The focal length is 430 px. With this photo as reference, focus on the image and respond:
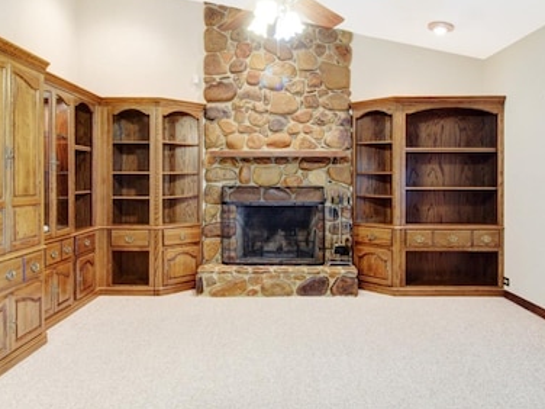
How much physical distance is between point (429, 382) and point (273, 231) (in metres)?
2.89

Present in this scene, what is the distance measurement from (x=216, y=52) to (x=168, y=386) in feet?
12.8

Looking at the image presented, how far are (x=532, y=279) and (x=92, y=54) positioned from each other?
5.46 m

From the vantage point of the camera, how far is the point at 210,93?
208 inches

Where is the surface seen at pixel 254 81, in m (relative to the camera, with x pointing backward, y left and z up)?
(-5.30, 0.22, 1.50)

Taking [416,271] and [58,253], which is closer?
[58,253]

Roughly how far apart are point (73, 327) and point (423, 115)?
4.46 metres

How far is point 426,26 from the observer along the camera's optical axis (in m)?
4.55

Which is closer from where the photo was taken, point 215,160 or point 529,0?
point 529,0

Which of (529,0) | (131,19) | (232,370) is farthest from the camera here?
(131,19)

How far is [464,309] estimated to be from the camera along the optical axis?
445 cm

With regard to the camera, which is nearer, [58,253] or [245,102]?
[58,253]

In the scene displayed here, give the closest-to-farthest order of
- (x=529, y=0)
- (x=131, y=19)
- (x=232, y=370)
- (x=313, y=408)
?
(x=313, y=408), (x=232, y=370), (x=529, y=0), (x=131, y=19)

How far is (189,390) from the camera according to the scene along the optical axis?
2.70m

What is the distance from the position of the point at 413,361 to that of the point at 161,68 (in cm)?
421

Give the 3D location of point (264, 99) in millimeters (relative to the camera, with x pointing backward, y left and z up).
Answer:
(-5319, 99, 1291)

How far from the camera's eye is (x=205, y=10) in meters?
5.22

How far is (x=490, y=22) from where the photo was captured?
419 centimetres

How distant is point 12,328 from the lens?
303cm

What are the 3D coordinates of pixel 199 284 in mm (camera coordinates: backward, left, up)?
(-4877, 822, -901)

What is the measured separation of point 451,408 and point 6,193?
3.10 meters

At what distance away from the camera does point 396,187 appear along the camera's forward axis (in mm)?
4991

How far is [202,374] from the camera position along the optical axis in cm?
293
